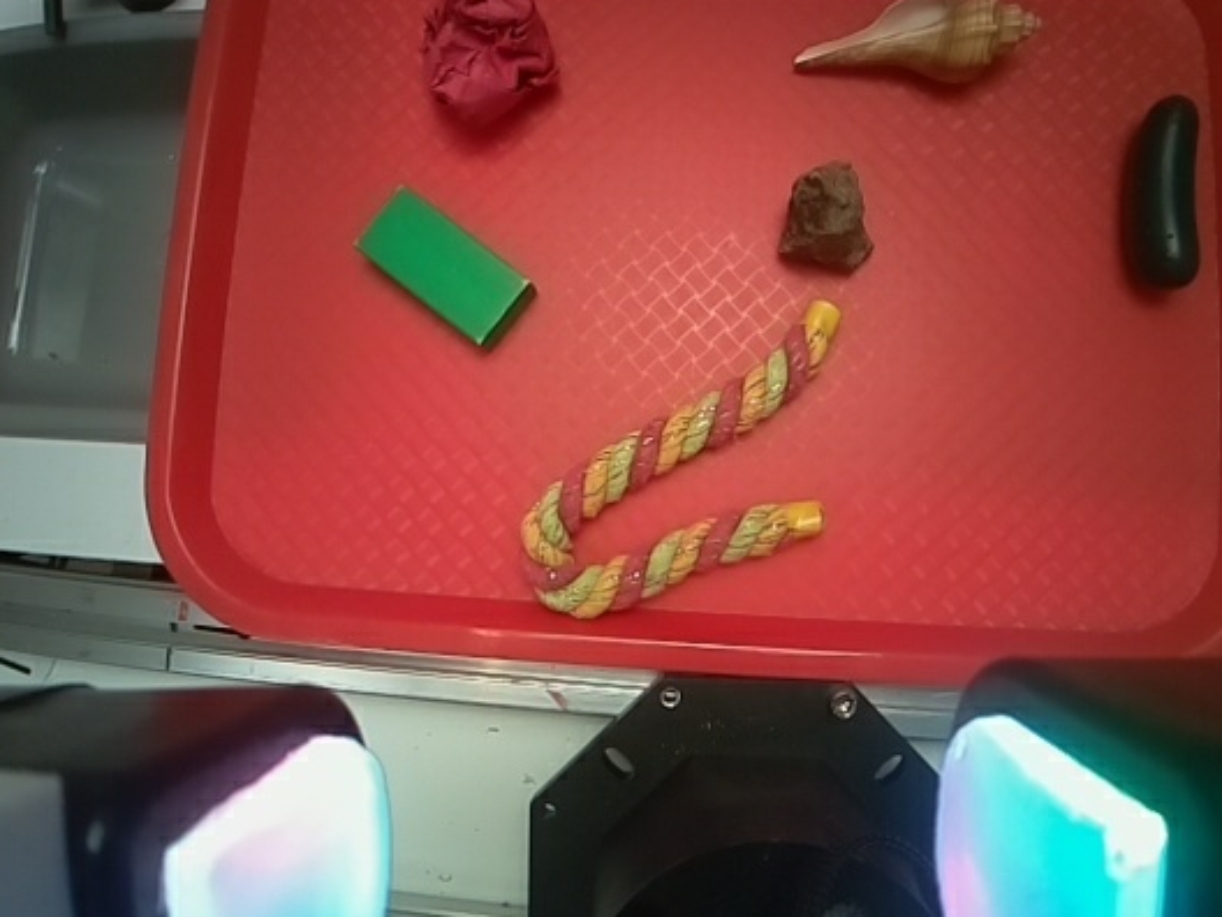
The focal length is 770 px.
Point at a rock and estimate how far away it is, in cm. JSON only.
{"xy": [825, 218], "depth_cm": 26.2}
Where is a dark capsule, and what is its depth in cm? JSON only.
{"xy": [1165, 188], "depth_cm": 26.6}
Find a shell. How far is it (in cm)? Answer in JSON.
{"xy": [926, 35], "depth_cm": 27.1}
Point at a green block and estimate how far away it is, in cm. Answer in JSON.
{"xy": [443, 265], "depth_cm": 27.4}
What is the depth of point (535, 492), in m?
0.277
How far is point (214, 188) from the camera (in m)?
0.276
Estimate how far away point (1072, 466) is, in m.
0.277
